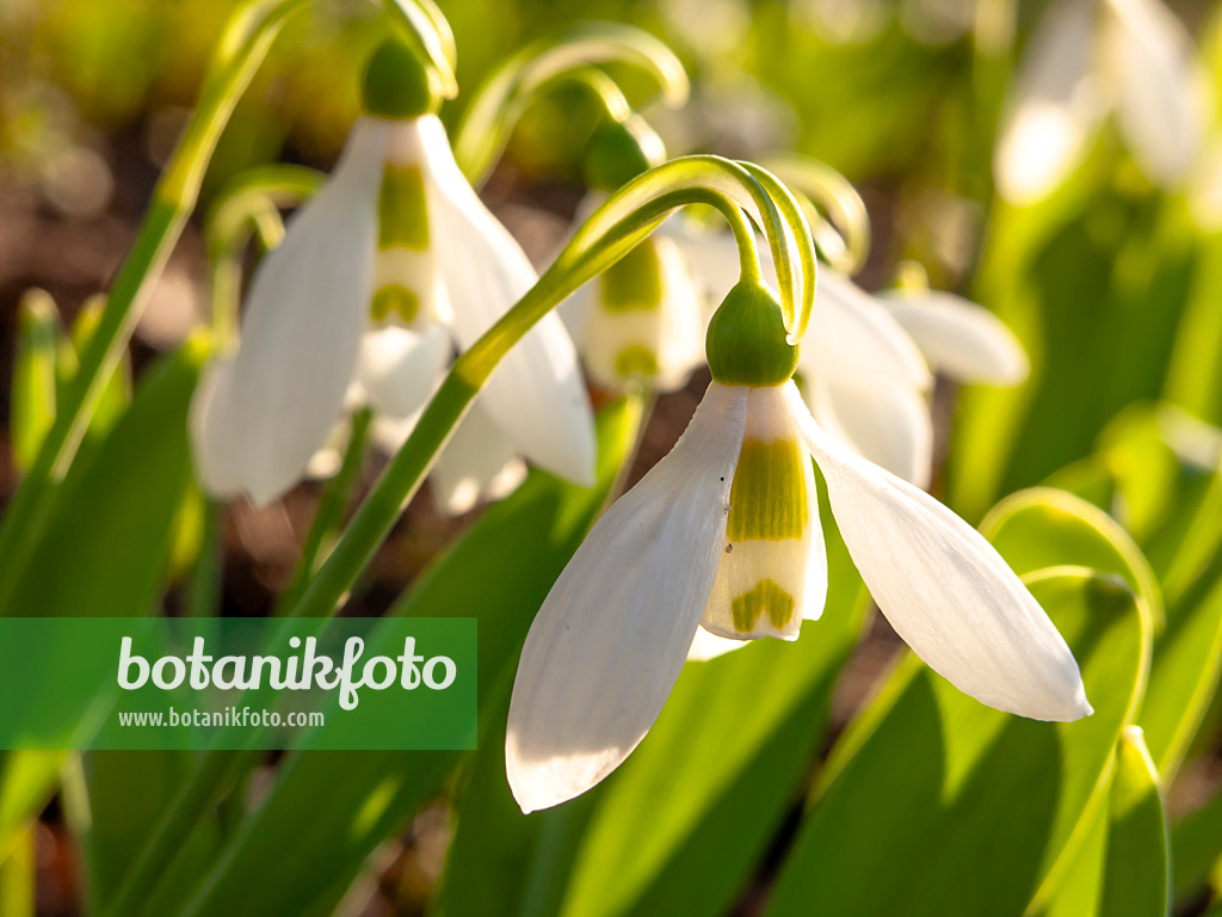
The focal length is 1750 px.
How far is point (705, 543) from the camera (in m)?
0.087
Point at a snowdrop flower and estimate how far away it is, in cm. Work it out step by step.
Position in the image: (759, 571)
Edges: (535, 625), (969, 527)
Apparent size = sqrt((969 - 535)^2 + (625 - 527)^2) = 445 px
Real size: about 2.2 cm
Depth = focal length * real size / apparent size = 1750 * 2.2 / 445 = 8.7 cm
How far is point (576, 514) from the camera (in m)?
0.122
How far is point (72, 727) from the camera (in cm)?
13.1
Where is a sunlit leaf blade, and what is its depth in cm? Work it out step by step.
Position in the image: (34, 375)
Edges: (24, 469), (41, 290)
Apparent size = sqrt((41 - 24)^2 + (469 - 290)^2) = 180 px
Real size: about 1.5 cm
Depth = focal length * real size / apparent size = 1750 * 1.5 / 180 = 14.6 cm
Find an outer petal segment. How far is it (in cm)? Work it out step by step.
Position in the image: (622, 614)
Edges: (526, 808), (740, 391)
Apparent size = sqrt((740 - 526)^2 + (808 - 391)^2) = 469 px
Real size: about 2.3 cm
Depth = focal length * real size / apparent size = 1750 * 2.3 / 469 = 8.6 cm
